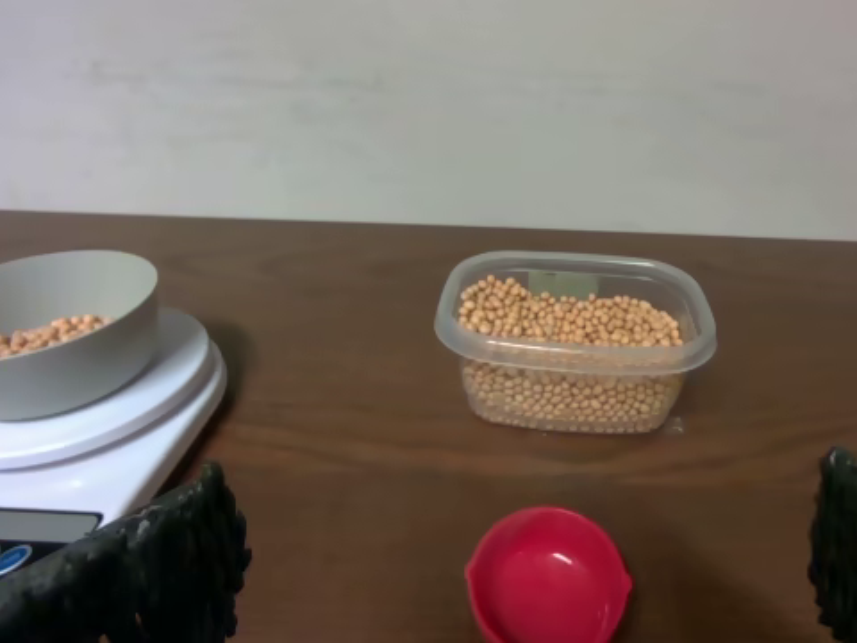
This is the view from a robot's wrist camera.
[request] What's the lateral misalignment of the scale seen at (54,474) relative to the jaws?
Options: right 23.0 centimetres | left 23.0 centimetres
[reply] left 23.0 centimetres
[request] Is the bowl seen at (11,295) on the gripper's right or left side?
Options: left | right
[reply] left
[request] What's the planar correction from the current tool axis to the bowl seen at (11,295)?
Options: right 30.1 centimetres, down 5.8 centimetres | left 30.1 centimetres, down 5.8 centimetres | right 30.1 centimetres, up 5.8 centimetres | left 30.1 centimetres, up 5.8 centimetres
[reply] left 30.1 centimetres, down 5.8 centimetres
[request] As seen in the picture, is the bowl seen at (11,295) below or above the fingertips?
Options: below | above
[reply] above
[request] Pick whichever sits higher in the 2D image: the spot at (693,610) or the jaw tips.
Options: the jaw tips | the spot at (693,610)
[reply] the jaw tips
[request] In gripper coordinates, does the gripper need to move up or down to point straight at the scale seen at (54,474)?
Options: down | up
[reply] down
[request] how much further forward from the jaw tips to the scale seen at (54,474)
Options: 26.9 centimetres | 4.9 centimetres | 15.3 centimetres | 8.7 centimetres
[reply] 15.3 centimetres
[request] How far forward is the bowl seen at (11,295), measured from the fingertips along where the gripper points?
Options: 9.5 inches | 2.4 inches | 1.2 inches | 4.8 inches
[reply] 9.5 inches
